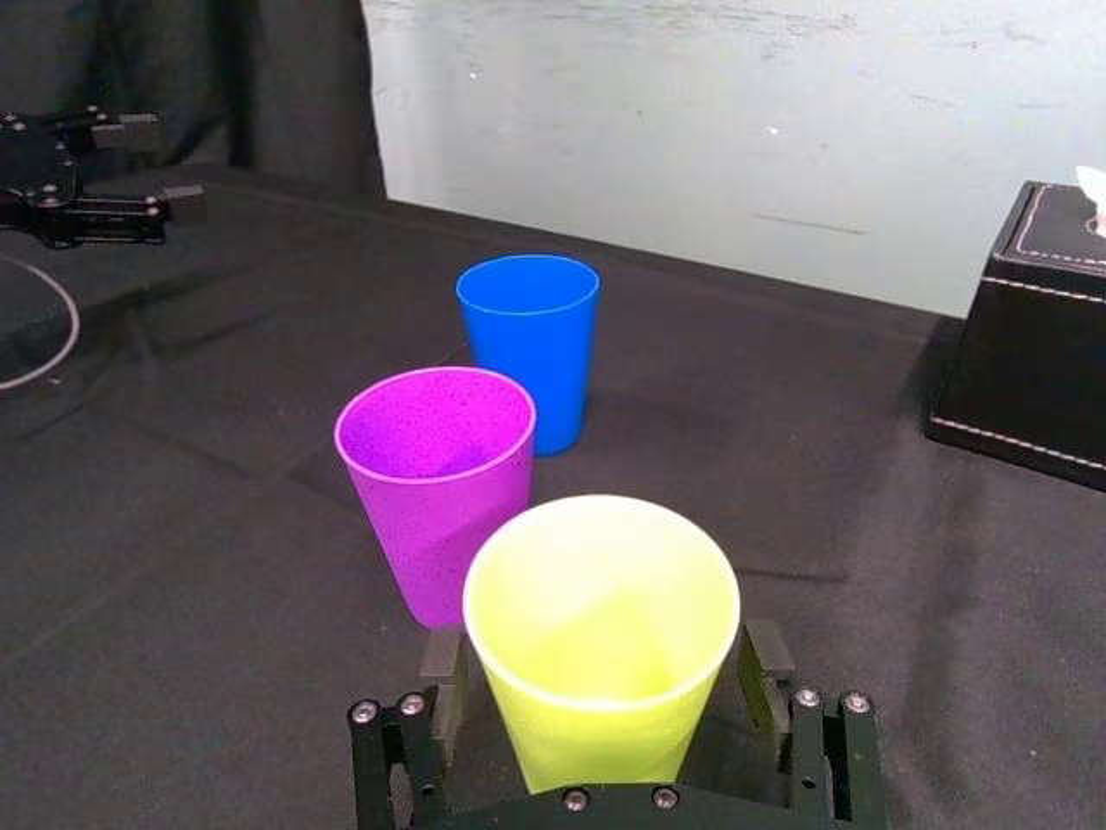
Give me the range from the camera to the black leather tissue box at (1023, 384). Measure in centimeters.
roughly 29.7cm
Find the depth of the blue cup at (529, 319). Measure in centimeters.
roughly 27.8cm
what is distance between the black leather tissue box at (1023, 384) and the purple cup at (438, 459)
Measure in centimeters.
roughly 25.5cm
